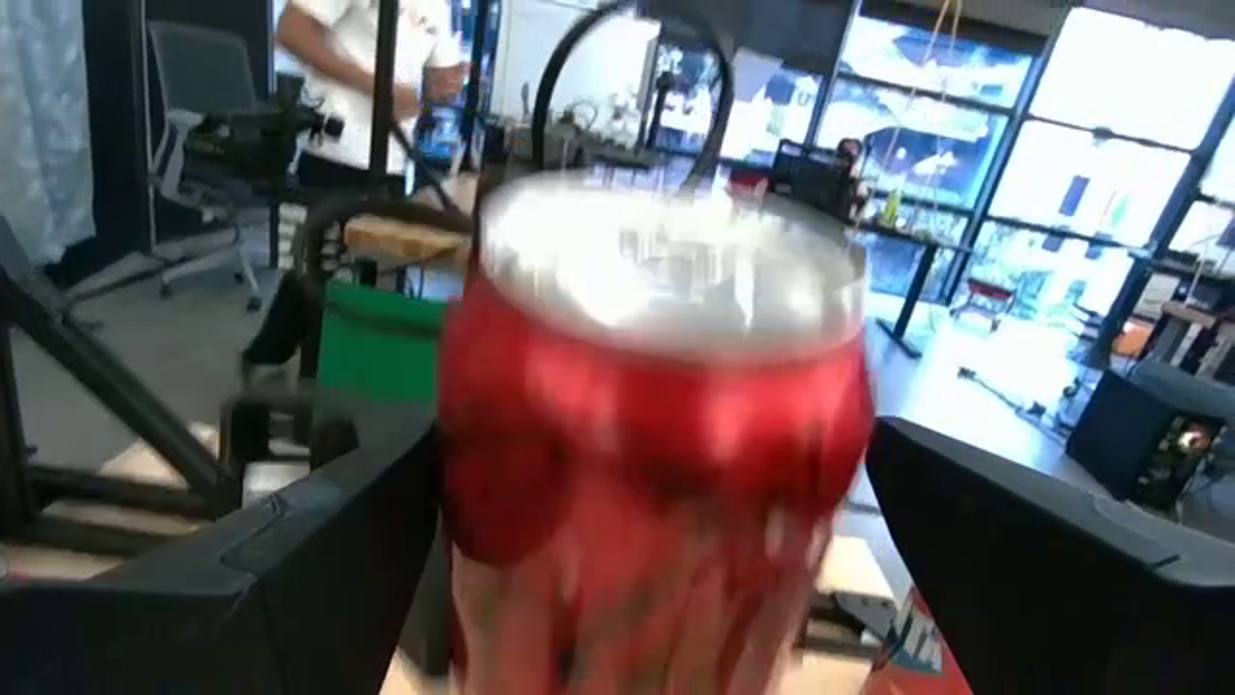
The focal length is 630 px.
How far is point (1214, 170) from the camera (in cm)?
354.9
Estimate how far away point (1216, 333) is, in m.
2.796
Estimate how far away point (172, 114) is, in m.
2.612
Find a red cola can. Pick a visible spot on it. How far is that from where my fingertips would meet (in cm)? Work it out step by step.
Where the fingertips would meet: pixel (673, 448), depth ≈ 10.9 cm
Red cola can: pixel (653, 408), depth ≈ 8.0 cm
Ahead = object depth − fingertip depth = 8.0 − 10.9 = -2.9 cm
Right of the fingertips ≈ -0.5 cm
Down from the fingertips ≈ -1.0 cm
Straight-line distance = √(ahead² + right² + down²) = √((-2.9)² + (-0.5)² + (-1.0)²) = 3.1 cm
